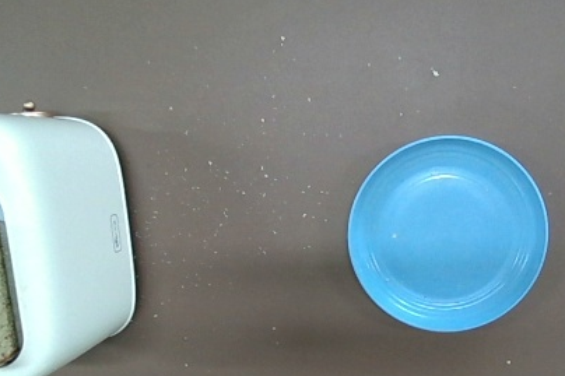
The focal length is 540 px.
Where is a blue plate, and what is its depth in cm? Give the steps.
Position in the image: (448, 234)
Edge pixels: (347, 234), (548, 234)
Apparent size = 548 - 347 = 201 px
Actual size ≈ 20.0 cm
Distance = focal length * actual size / apparent size = 540 * 20.0 / 201 = 53.7 cm
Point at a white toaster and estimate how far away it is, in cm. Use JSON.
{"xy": [62, 239], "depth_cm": 44.3}
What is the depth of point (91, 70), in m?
0.547
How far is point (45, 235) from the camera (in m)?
0.426
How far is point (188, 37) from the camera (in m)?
0.539
